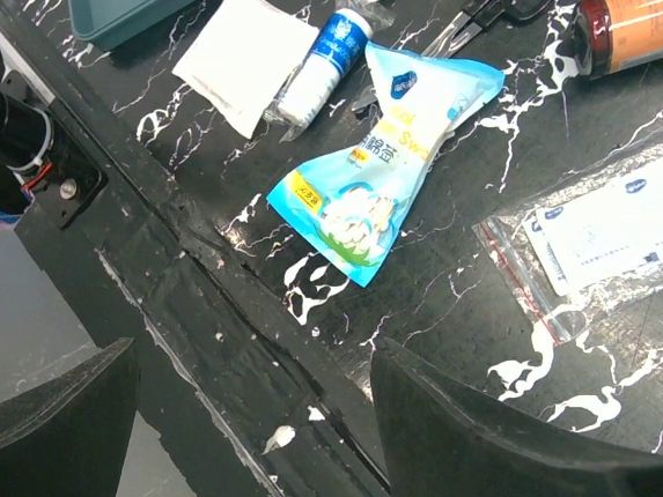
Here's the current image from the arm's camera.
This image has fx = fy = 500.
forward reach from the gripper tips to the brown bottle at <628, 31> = 19.2 centimeters
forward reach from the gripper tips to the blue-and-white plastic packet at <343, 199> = 17.6 centimeters
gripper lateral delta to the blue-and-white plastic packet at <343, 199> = Right by 6.0 centimeters
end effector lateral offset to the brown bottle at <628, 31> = Right by 20.3 centimeters
